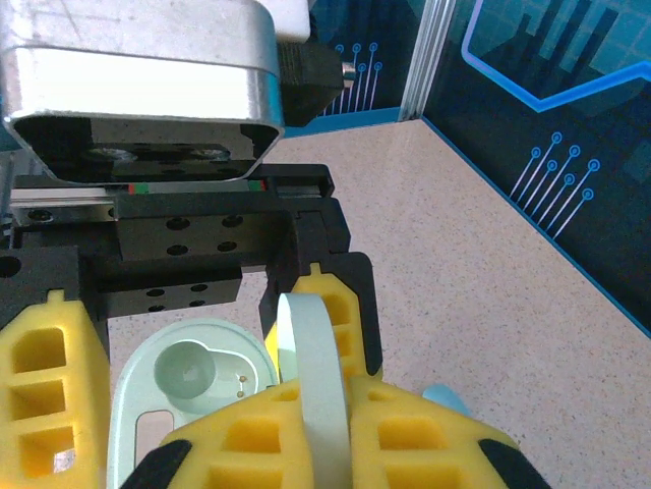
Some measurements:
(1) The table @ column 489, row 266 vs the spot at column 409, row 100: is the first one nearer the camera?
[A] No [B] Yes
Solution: B
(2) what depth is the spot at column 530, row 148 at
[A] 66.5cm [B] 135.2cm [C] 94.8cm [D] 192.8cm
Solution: A
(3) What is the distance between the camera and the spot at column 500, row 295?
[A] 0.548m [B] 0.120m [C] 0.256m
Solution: A
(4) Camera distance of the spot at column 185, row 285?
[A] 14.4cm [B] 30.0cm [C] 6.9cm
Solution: A
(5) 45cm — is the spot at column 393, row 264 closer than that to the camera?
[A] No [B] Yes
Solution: A
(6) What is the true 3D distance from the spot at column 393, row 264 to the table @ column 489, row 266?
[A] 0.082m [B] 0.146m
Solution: B
